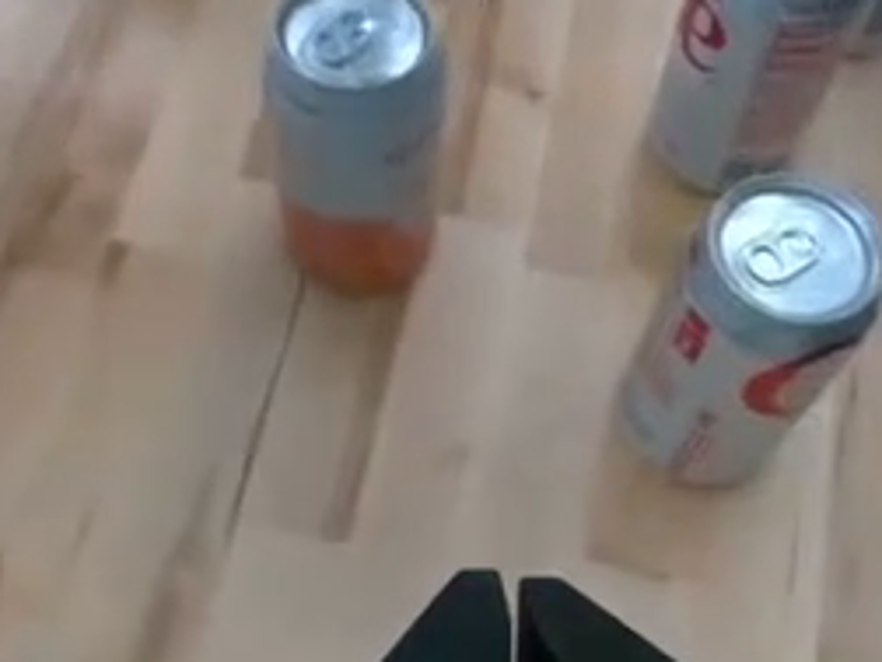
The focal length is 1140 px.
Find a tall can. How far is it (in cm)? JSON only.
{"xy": [355, 57], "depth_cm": 37.4}
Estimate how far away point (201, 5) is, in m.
0.540
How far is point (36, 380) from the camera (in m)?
0.455
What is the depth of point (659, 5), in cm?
54.6
